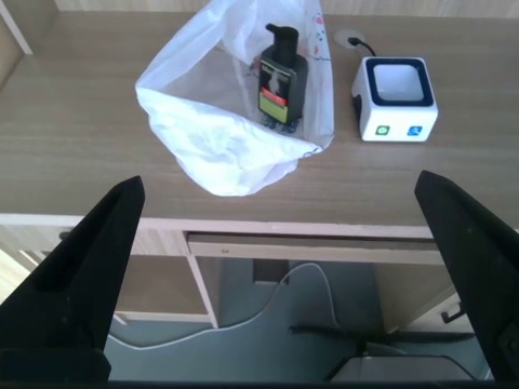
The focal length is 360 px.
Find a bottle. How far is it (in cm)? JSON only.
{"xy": [282, 64], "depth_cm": 45.5}
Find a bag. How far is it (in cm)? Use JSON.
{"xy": [237, 150], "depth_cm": 39.4}
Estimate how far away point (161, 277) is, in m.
1.033
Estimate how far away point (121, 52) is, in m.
0.630
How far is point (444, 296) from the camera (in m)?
0.745
